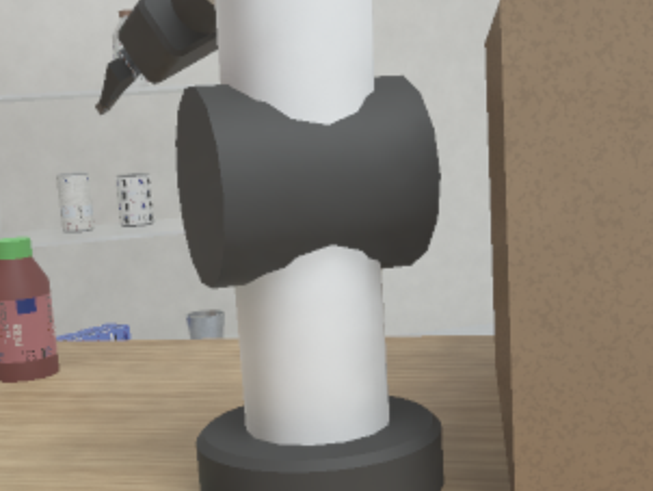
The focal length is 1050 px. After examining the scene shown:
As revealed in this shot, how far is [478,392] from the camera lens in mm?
664

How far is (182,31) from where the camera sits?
74.4cm

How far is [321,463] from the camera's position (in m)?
0.45

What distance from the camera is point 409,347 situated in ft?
2.64

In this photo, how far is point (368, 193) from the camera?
0.45 meters

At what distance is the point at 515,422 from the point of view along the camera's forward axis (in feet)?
1.41

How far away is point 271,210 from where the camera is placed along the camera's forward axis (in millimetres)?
438

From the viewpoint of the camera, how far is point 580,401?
424 mm
